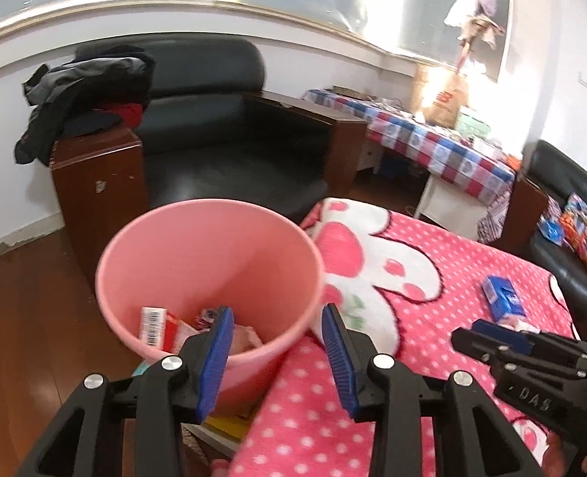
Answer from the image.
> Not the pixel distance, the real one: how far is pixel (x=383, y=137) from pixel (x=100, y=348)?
1556 millimeters
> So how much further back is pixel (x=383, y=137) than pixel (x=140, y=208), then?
870 millimeters
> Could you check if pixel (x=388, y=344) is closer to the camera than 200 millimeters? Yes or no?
no
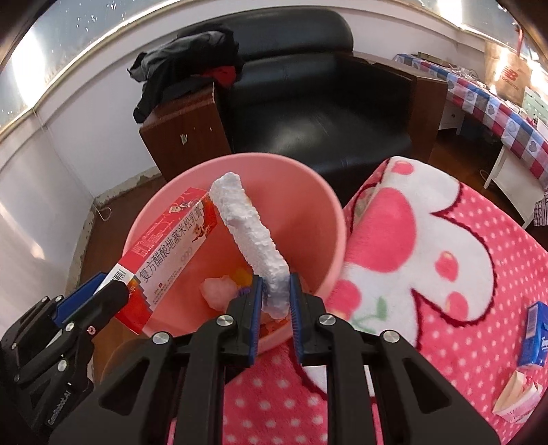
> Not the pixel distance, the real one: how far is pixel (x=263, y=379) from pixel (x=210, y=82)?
658 millimeters
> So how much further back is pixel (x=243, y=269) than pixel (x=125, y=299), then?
277 millimeters
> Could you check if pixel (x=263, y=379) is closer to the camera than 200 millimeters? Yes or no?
yes
